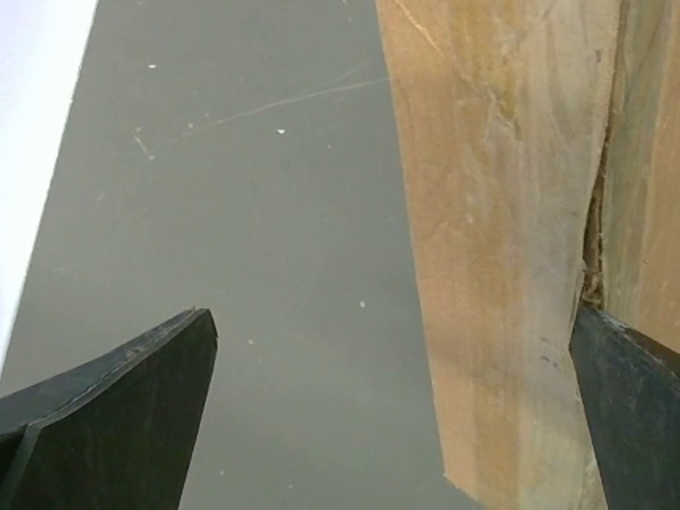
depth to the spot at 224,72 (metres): 0.551
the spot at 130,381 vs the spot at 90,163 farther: spot at 90,163
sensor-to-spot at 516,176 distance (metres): 0.139
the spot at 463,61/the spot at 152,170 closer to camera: spot at 463,61
